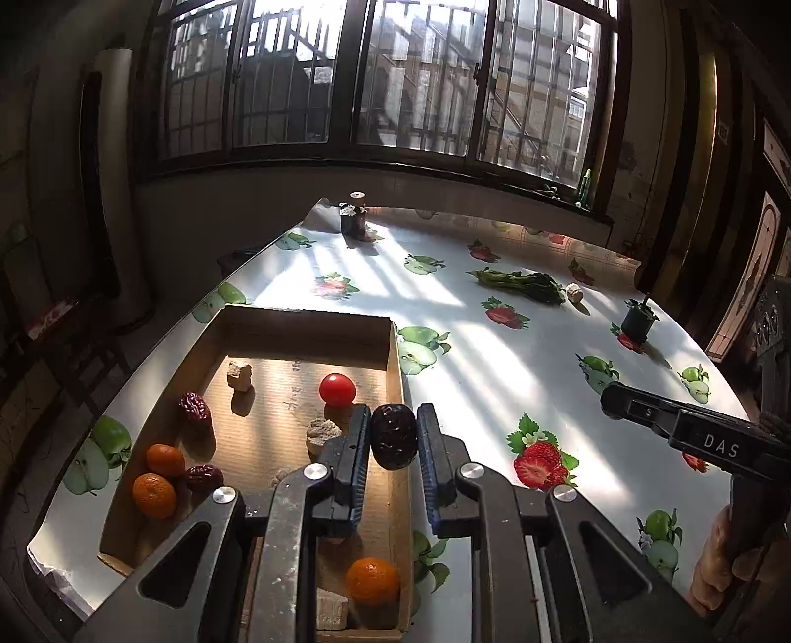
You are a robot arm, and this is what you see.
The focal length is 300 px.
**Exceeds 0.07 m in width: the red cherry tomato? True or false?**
False.

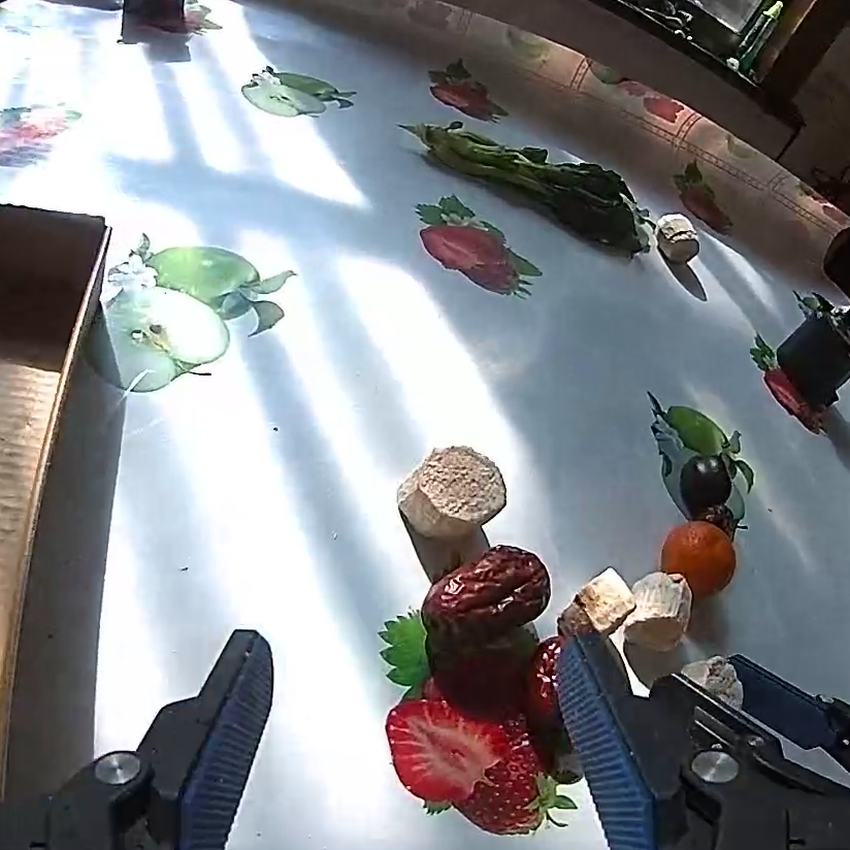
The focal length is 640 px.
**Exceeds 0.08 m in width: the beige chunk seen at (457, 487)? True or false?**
False.

